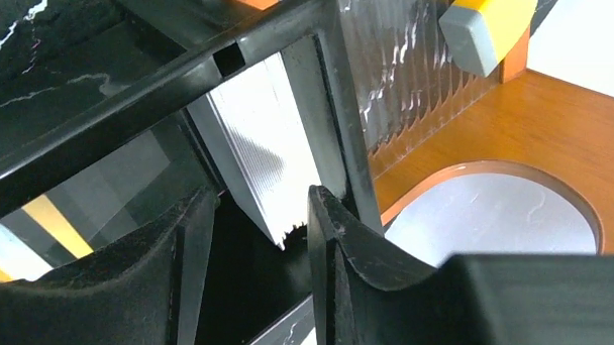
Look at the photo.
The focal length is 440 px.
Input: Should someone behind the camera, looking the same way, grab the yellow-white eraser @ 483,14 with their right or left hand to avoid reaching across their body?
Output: Right
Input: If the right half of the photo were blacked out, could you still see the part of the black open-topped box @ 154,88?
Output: Yes
